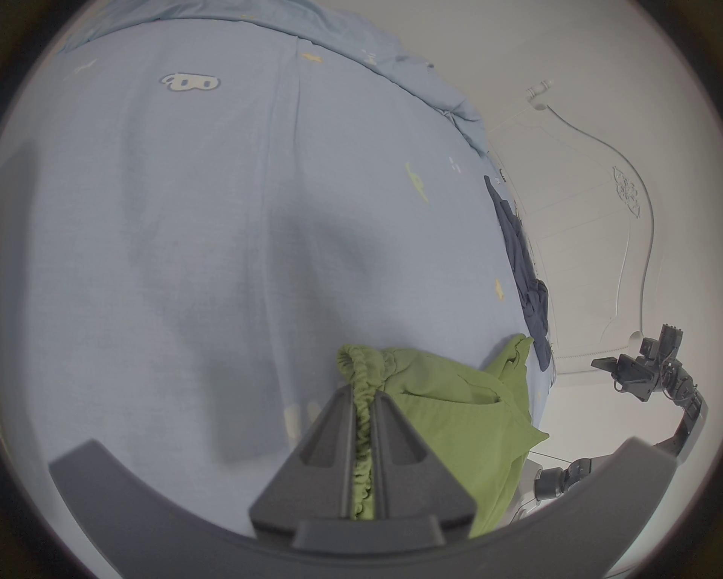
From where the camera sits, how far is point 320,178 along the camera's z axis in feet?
0.395

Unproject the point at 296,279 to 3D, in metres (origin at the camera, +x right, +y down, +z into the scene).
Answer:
(-0.034, -0.005, 0.096)

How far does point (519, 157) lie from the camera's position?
2.261ft

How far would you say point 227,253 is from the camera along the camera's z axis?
79 millimetres

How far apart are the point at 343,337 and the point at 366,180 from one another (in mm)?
123

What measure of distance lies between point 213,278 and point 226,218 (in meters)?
0.031

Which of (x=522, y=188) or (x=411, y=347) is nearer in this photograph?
(x=411, y=347)

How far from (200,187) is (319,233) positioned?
7.0 cm

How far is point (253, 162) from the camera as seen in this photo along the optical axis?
94 millimetres

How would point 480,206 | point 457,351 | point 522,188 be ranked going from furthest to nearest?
point 522,188 → point 480,206 → point 457,351

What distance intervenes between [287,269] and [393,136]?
22.0cm

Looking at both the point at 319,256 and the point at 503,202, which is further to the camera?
the point at 503,202

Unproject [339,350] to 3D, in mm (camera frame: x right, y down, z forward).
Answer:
(-12, 32, 100)

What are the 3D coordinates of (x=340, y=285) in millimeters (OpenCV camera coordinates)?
(-12, -2, 111)

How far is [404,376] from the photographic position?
0.358 feet

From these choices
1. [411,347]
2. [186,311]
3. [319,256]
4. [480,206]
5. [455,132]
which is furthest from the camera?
[455,132]

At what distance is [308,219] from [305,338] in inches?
2.64

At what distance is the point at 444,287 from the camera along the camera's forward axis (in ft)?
0.578

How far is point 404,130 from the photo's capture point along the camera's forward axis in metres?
0.228

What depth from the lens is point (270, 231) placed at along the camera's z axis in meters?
0.093

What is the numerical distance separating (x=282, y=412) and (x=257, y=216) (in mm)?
97

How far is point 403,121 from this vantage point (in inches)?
9.33

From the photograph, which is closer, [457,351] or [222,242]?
[222,242]
